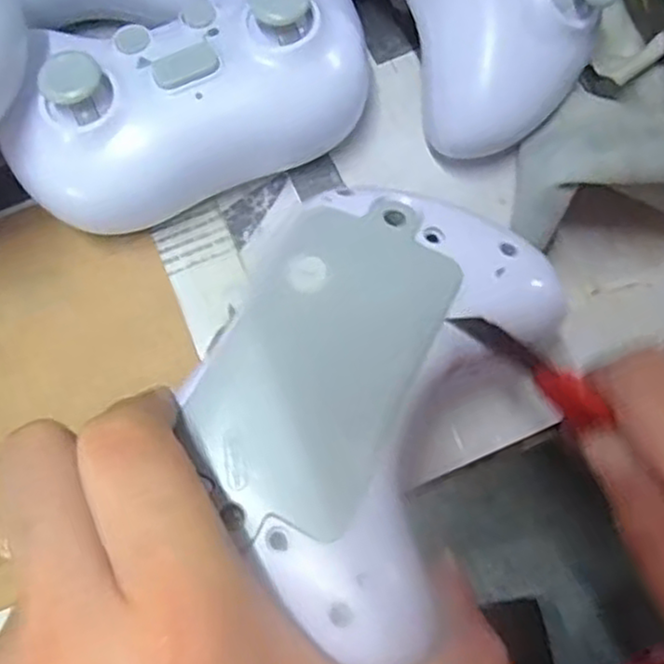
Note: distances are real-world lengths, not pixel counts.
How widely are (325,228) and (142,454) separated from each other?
73mm

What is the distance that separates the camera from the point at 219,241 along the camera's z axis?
9.04 inches

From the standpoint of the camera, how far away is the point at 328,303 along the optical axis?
0.17 meters

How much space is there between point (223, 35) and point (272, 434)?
0.11 meters

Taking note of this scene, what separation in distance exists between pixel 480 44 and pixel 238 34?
68mm

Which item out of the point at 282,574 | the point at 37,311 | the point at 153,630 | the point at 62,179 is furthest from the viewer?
the point at 37,311

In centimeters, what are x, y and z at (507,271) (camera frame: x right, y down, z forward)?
(4.1, -1.4, 17.7)

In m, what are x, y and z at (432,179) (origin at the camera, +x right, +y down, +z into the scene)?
(0.031, -0.048, 0.233)

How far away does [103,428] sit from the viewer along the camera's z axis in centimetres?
13.2

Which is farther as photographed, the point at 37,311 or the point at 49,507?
the point at 37,311

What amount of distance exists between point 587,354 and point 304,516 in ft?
0.36

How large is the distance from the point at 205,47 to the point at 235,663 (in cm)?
15.3

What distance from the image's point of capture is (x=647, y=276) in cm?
22.8

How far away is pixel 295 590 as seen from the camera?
0.15 m

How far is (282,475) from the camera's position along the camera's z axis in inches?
6.12

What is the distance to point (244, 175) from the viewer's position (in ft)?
0.73

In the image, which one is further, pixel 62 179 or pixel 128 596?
pixel 62 179

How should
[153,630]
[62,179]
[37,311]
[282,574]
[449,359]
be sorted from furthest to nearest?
1. [37,311]
2. [62,179]
3. [449,359]
4. [282,574]
5. [153,630]

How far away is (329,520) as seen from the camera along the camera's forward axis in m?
0.15

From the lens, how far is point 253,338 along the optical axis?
6.49 inches

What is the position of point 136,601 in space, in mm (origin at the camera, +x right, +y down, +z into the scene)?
(-32, 45, 125)

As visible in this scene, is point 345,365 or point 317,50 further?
point 317,50

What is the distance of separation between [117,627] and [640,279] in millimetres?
176
